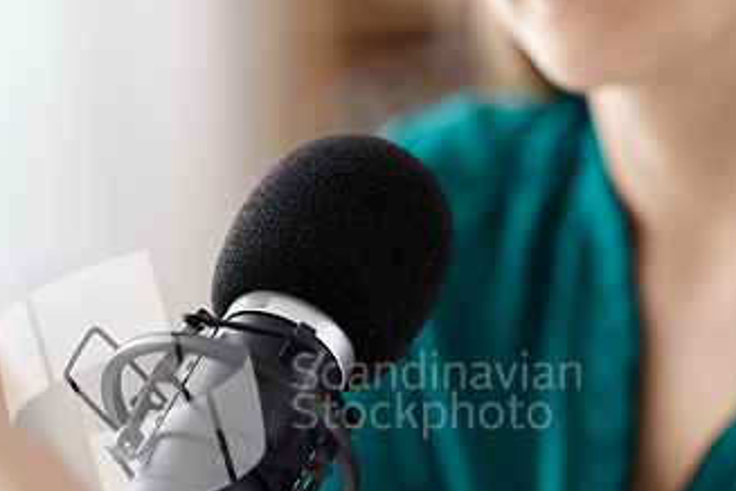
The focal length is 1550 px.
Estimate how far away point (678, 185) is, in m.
0.760
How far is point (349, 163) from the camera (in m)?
0.537
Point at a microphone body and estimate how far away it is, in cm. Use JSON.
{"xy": [282, 431], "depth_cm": 47.3}
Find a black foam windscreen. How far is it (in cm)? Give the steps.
Location: (345, 242)
Opposite edges: (239, 212), (446, 269)
Apparent span = √((446 - 239)² + (269 - 212)²) = 215 px
True span ≈ 7.3 cm
Distance from the camera = focal length · true span / apparent span = 1550 · 7.3 / 215 = 52.6 cm
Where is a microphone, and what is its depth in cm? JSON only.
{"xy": [302, 352], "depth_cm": 48.9}
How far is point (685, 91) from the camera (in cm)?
70.9
